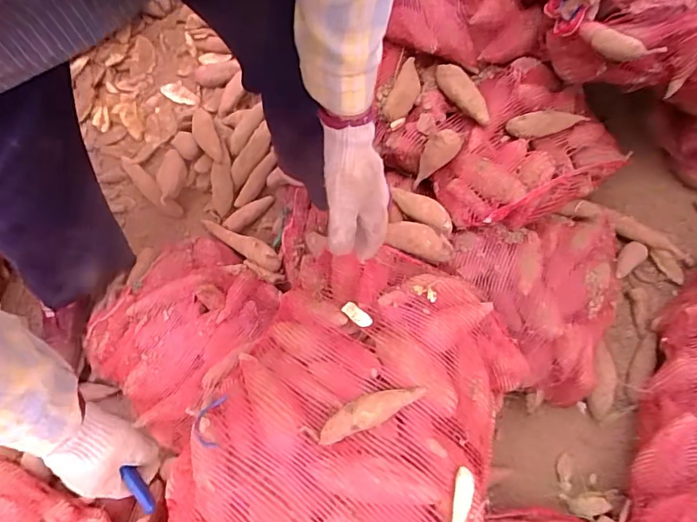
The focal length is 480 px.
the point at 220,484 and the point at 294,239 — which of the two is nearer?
the point at 220,484

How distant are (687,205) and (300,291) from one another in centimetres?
82.2

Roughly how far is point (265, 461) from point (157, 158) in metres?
0.728

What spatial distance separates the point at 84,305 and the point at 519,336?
2.695 ft

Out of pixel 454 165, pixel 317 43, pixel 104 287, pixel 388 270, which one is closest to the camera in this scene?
pixel 317 43

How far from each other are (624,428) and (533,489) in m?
0.195

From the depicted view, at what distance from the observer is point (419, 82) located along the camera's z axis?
91.7 centimetres

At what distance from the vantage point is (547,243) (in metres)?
0.849

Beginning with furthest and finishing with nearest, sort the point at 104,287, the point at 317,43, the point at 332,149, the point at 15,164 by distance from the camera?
the point at 104,287 > the point at 15,164 > the point at 332,149 > the point at 317,43

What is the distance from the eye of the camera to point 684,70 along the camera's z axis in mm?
744

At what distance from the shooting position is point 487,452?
675 mm

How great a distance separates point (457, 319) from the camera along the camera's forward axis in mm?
700

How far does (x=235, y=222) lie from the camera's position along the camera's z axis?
3.309 ft

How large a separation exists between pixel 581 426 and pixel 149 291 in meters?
0.814

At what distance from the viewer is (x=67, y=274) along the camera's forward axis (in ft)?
2.687

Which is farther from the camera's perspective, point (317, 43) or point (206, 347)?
point (206, 347)

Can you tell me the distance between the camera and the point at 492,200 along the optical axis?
2.605ft

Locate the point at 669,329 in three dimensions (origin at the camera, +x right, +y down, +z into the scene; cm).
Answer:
(55.8, 11.9, 84.6)

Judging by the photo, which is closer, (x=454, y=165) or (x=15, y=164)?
(x=15, y=164)

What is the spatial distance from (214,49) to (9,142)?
694mm

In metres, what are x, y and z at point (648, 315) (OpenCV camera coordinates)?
(0.557, 0.101, 0.901)

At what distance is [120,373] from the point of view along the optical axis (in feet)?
2.653

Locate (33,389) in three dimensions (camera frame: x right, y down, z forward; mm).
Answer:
(-253, 103, 376)
